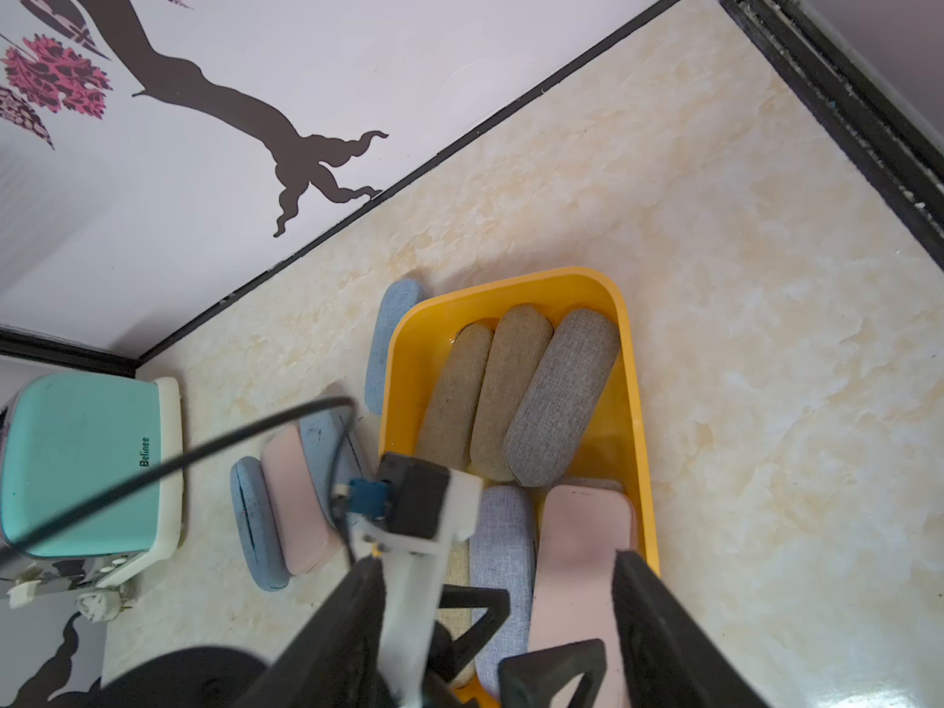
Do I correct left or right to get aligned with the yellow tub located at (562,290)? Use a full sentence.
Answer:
Relative to the end effector, the yellow tub located at (562,290) falls on the right.
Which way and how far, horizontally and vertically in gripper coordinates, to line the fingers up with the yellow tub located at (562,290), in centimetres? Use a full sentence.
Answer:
Move the gripper 5.8 centimetres to the right and 3.9 centimetres down.
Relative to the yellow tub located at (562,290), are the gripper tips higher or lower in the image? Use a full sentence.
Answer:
In the image, the gripper tips appear lower than the yellow tub located at (562,290).
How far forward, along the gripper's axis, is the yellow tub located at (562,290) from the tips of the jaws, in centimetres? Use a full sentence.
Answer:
Projected onto the approach axis, the distance from the fingertips to the yellow tub located at (562,290) comes to 31.7 centimetres.
